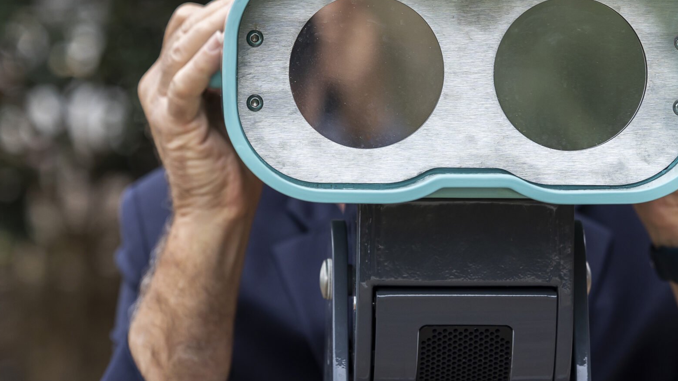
I'd like the distance from the camera to the teal binocular housing at (475,73). Answer: 98.3cm.
Length of the straight line joining the teal binocular housing at (475,73) and the binocular eyepiece lens at (366,71)? Answer: 6.6cm.
Camera distance of the point at (610,9)? Answer: 98.5cm.
Find the distance between the round lens at (570,73) and the camera. Answer: 99.0cm.
The round lens at (570,73) from the point at (506,165), distance? Answer: 6.9cm.
What's the z-distance of the binocular eyepiece lens at (366,71) from the camera? Answer: 97.8cm.
How far back from the lens is the point at (254,135)? Answer: 98.2cm.
Say the depth of the point at (618,171). Answer: 99.1cm.
